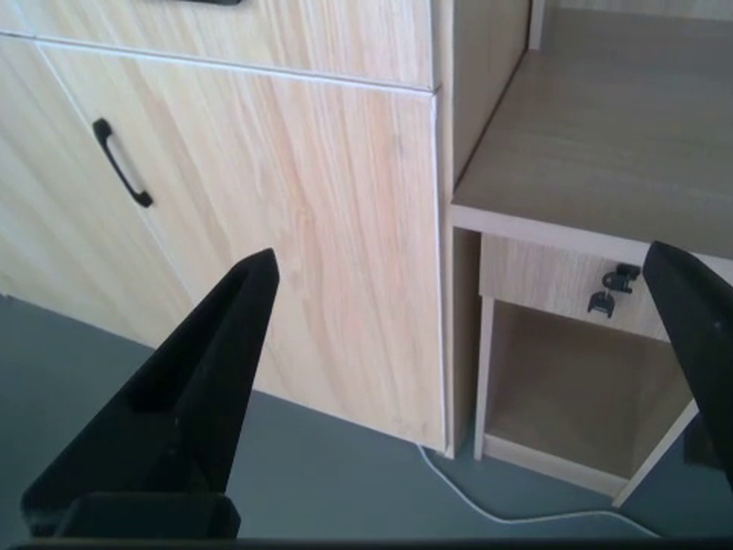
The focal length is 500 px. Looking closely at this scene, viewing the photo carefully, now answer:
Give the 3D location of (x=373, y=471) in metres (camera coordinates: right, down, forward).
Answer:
(0.016, 0.381, 0.961)

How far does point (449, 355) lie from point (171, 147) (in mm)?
418

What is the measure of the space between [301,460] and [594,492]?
562 millimetres

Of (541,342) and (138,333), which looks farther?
(138,333)

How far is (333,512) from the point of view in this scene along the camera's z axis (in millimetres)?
927

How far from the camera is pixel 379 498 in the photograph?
929 millimetres

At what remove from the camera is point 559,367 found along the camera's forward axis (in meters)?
0.915

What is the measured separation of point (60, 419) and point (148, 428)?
1.259 metres

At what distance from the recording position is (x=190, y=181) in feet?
1.966

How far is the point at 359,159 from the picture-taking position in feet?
1.539

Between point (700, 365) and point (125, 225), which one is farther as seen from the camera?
point (125, 225)

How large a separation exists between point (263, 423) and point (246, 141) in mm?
706

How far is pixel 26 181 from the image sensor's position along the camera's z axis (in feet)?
2.522

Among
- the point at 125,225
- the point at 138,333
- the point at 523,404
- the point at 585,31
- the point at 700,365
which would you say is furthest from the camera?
the point at 138,333

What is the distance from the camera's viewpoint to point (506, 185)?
0.469 m

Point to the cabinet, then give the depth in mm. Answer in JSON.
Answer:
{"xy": [306, 182], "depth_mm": 520}

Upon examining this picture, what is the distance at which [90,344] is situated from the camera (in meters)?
1.247

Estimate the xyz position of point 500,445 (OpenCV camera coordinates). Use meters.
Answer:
(0.245, 0.311, 0.884)
